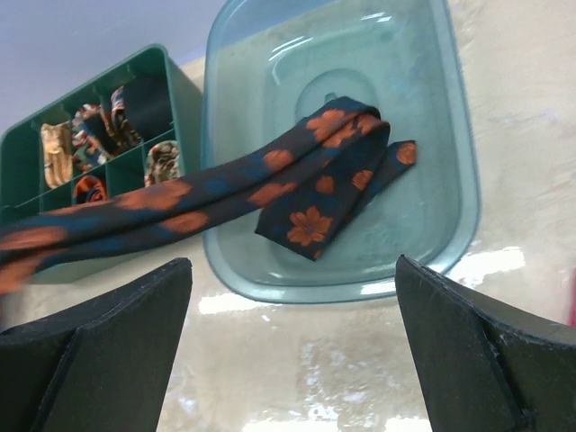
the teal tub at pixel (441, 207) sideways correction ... right 144 millimeters
